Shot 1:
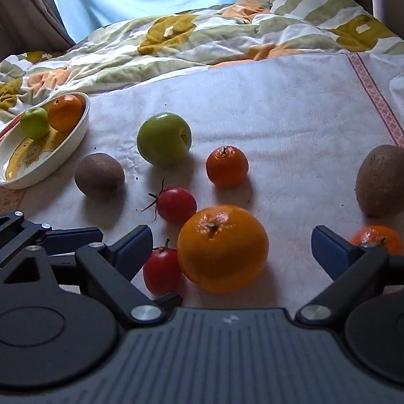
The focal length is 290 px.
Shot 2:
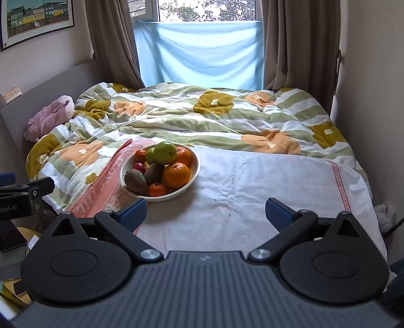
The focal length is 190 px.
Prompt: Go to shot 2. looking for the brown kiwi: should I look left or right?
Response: Left

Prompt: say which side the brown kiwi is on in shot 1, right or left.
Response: Right

